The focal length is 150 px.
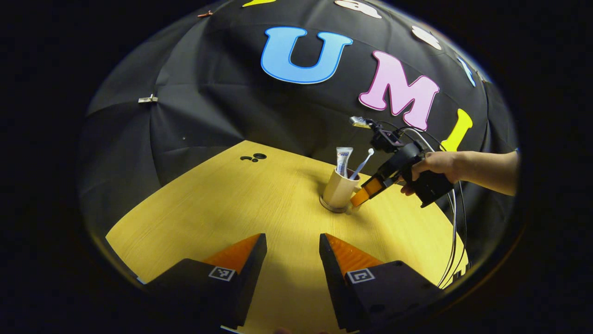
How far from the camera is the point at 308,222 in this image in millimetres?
320

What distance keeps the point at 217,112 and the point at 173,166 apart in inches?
13.75

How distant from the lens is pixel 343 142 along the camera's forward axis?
0.591m

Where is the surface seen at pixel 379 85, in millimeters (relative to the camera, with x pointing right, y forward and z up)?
(309, 397, 348)

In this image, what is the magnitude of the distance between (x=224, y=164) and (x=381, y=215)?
54.3 centimetres

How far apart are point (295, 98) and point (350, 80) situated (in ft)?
0.722

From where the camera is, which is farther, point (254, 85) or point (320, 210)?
point (254, 85)

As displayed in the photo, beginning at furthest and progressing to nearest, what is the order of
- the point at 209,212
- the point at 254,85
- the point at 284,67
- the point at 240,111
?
the point at 240,111, the point at 254,85, the point at 284,67, the point at 209,212

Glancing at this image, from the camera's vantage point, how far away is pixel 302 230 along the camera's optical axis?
294 millimetres

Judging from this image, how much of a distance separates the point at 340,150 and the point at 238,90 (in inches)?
18.47

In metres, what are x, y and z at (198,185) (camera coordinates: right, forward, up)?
(-0.249, 0.318, -0.047)

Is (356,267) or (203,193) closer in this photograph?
(356,267)

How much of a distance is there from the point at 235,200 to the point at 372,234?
36.0 centimetres

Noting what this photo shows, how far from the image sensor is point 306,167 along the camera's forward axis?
23.27 inches

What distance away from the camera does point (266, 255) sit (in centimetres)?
21.5

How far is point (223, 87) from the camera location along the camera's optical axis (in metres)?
0.468

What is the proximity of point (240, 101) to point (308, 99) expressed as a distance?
0.273m

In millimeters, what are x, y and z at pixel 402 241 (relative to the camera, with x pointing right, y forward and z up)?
(303, 289, -234)

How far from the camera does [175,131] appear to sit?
1.548 feet

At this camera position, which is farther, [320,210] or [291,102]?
[291,102]

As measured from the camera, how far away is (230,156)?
0.518 m

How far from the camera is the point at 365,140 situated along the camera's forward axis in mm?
560

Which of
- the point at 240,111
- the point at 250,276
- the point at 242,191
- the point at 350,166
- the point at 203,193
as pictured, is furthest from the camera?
the point at 350,166
